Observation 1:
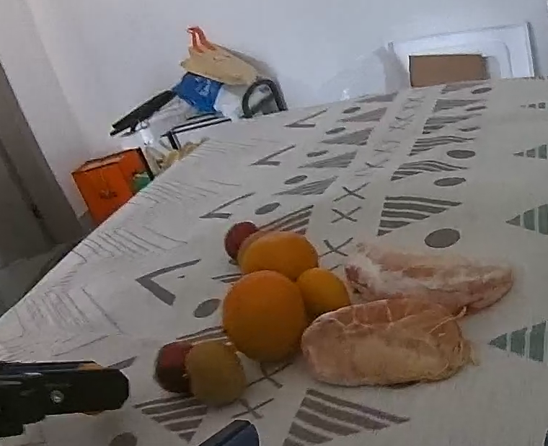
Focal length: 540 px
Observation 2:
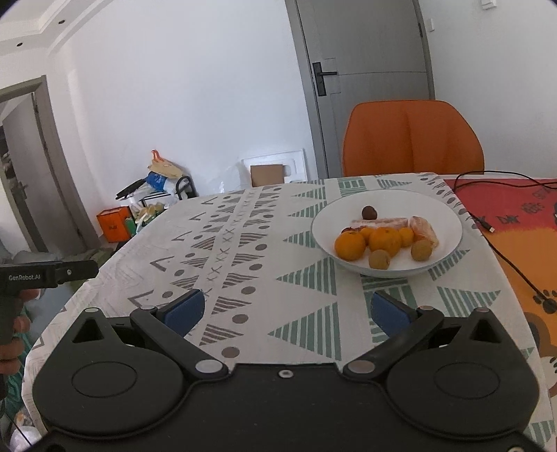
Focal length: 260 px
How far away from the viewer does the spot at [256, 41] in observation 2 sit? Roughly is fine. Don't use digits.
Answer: fifty-five inches
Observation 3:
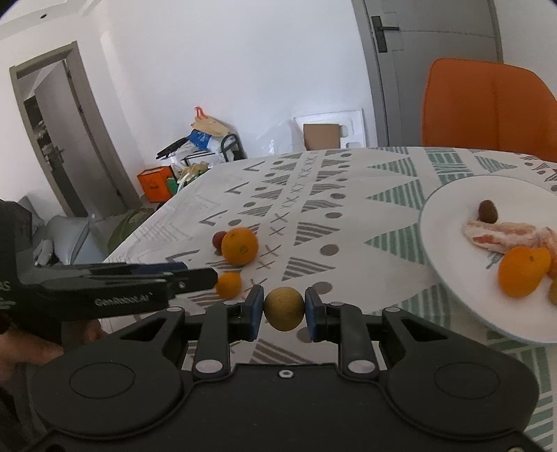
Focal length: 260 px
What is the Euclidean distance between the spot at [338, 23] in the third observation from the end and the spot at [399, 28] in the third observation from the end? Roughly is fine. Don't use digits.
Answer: nine inches
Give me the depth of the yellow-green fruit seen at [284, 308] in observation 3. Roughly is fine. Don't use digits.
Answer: five inches
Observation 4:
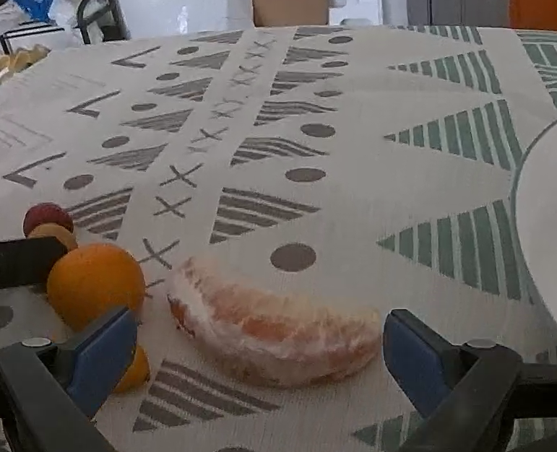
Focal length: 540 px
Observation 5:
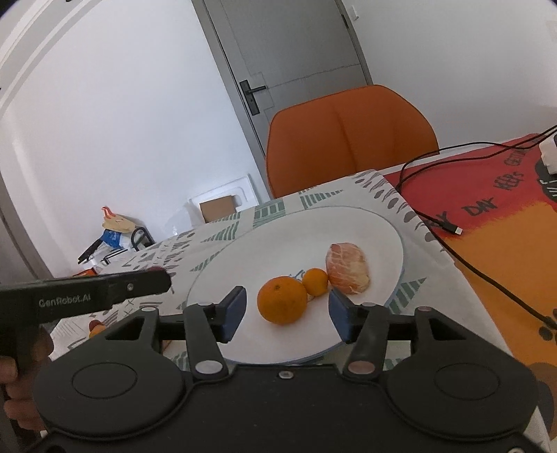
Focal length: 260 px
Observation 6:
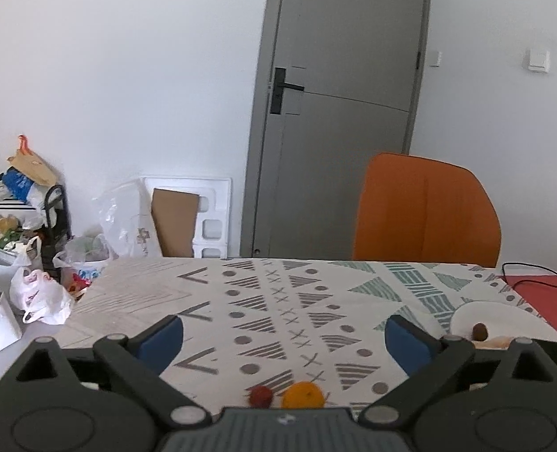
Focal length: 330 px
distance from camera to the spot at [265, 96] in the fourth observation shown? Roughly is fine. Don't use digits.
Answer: thirteen inches
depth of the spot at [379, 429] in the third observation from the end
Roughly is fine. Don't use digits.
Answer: six inches
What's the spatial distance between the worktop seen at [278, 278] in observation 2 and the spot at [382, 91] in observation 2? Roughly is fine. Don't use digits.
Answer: sixty-three inches
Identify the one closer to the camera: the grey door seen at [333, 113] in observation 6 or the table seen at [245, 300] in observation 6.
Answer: the table
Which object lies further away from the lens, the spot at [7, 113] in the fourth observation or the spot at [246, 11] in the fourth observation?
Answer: the spot at [246, 11] in the fourth observation
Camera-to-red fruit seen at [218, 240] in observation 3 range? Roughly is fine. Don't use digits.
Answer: eleven inches
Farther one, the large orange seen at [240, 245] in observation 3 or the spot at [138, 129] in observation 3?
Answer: the spot at [138, 129] in observation 3
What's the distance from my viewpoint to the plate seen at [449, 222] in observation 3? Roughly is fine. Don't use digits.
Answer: eight inches
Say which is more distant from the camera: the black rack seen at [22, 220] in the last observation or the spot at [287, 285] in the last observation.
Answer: the black rack seen at [22, 220] in the last observation
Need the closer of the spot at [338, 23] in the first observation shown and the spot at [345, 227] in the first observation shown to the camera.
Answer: the spot at [345, 227] in the first observation shown
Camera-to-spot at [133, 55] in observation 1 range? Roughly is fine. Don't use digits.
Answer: eighty-nine inches
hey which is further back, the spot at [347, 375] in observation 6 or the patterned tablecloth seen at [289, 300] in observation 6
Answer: the patterned tablecloth seen at [289, 300] in observation 6
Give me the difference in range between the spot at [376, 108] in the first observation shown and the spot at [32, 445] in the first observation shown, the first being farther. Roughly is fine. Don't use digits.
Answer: nine inches
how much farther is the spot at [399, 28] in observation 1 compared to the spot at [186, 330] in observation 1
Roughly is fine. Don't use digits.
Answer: fifty-four inches
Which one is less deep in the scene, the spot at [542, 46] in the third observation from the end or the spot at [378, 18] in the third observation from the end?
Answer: the spot at [542, 46] in the third observation from the end
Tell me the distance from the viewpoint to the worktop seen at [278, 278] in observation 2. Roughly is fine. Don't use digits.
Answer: thirteen inches
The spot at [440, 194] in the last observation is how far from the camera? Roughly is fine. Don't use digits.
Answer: thirty-three inches
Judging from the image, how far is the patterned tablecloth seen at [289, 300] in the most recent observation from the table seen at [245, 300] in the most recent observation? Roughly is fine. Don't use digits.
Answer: two inches
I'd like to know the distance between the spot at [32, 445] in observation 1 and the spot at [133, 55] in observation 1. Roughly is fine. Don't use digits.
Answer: eighty-eight inches
